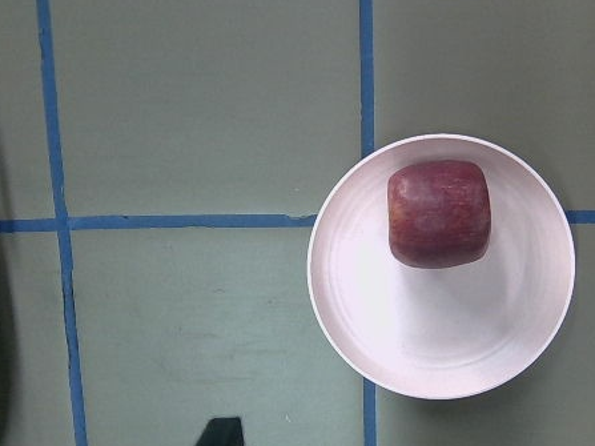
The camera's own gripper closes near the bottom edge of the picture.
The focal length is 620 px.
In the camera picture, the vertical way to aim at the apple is up.
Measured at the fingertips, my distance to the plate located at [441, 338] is thirty-three centimetres.
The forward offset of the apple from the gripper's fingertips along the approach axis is twenty-five centimetres.
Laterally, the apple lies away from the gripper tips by two centimetres to the right.
